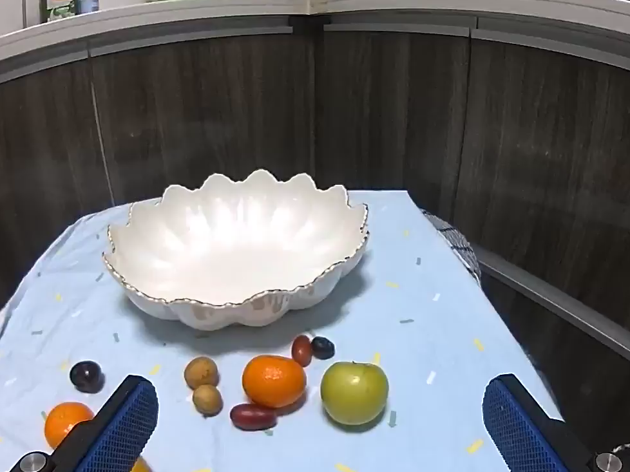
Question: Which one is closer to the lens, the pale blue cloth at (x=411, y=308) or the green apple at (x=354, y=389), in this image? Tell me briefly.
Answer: The closer one is the green apple.

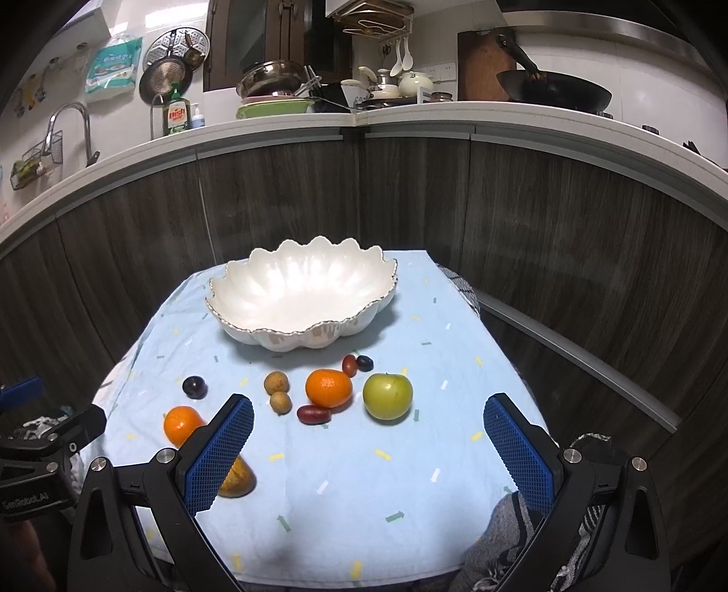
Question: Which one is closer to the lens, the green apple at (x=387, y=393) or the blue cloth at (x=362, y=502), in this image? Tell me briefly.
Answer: The closer one is the blue cloth.

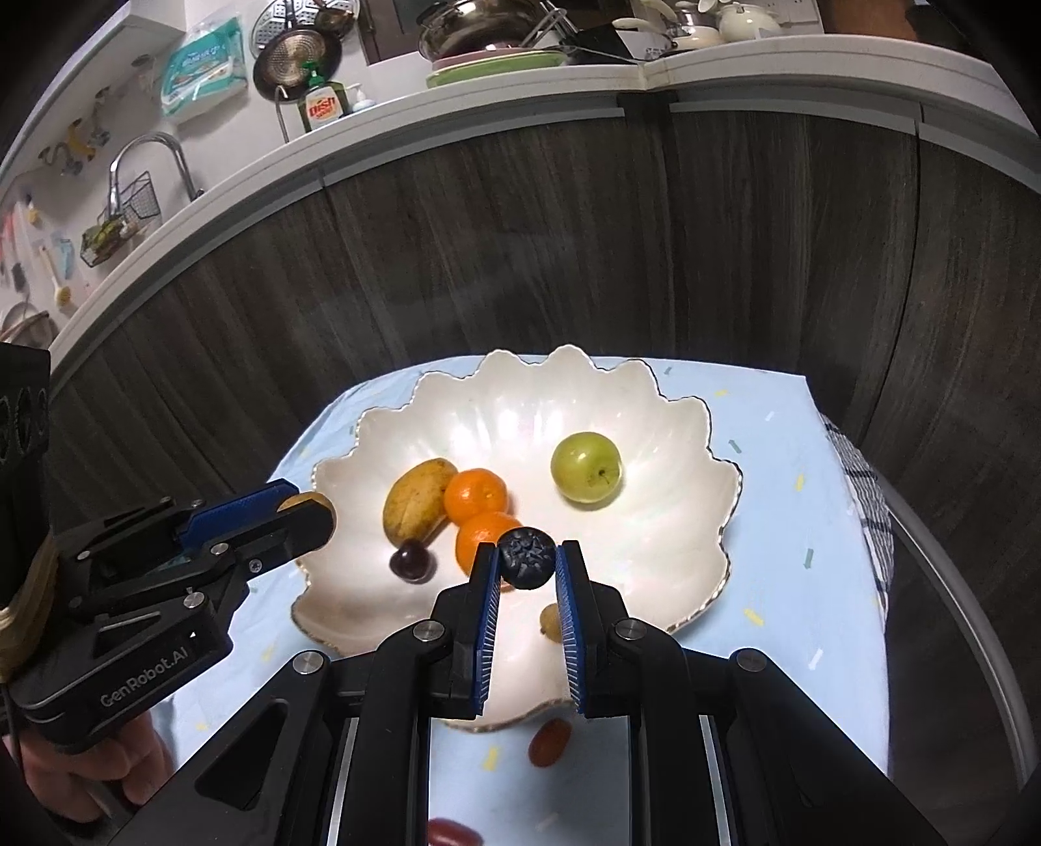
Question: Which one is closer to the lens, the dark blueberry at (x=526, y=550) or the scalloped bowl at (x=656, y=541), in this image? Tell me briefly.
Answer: The closer one is the dark blueberry.

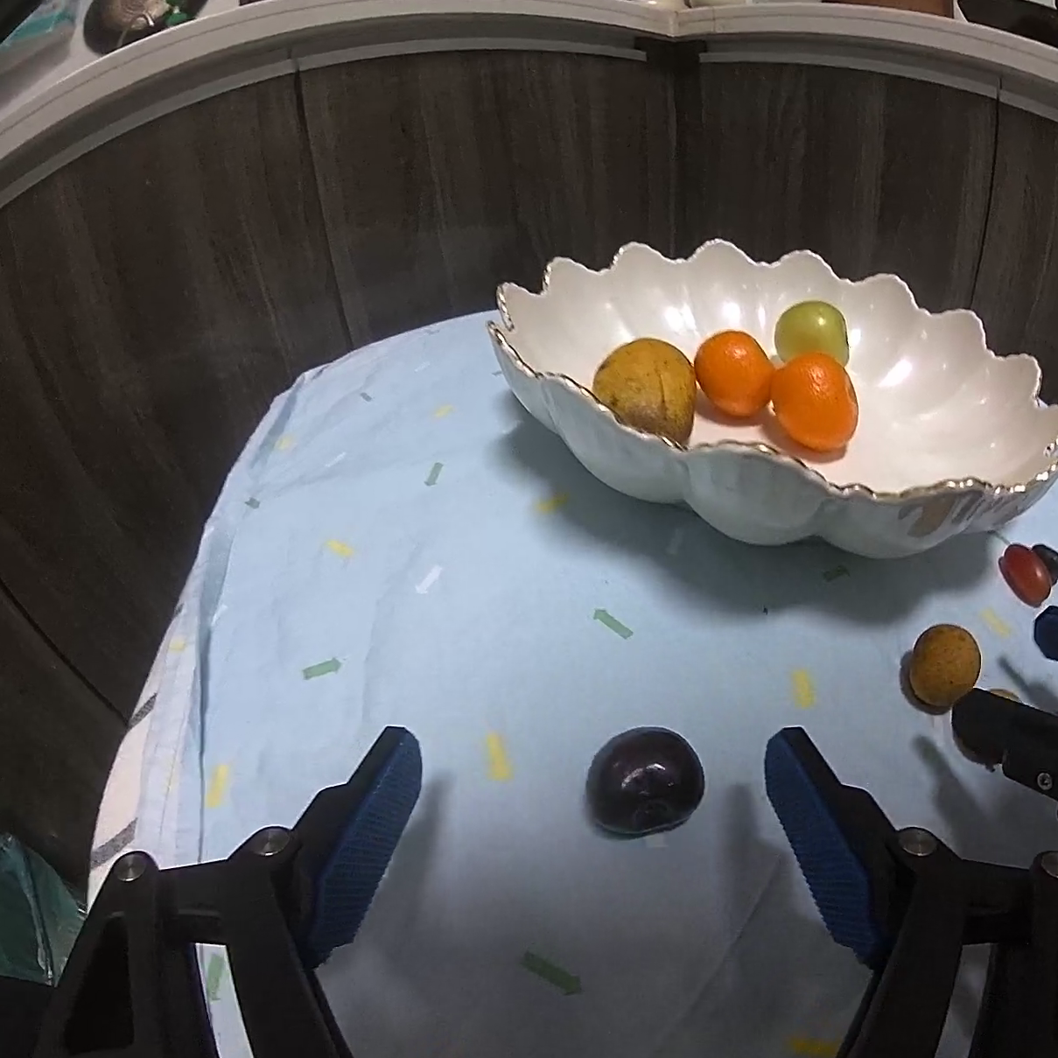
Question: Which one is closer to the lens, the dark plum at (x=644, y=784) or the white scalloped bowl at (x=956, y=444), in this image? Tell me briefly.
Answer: The closer one is the dark plum.

